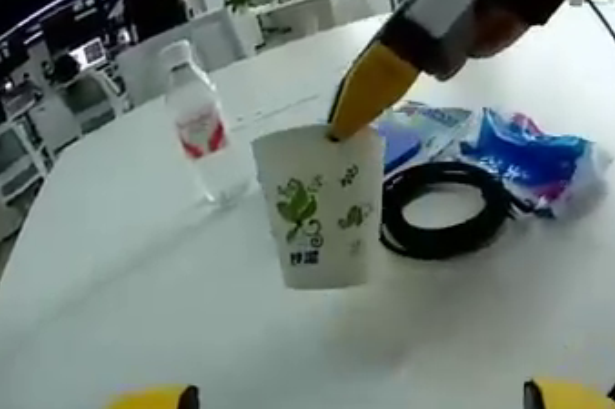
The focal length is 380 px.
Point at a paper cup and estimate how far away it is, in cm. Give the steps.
Location: (319, 182)
Opposite edges: (319, 124), (319, 288)
Apparent size = 288 - 124 = 164 px
True size: about 8.2 cm
Distance from the camera = focal length * true size / apparent size = 380 * 8.2 / 164 = 19.0 cm
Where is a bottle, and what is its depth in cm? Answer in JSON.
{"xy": [193, 100], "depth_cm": 32.2}
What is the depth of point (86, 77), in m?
2.053
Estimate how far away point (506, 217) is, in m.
0.274
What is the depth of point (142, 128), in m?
0.748
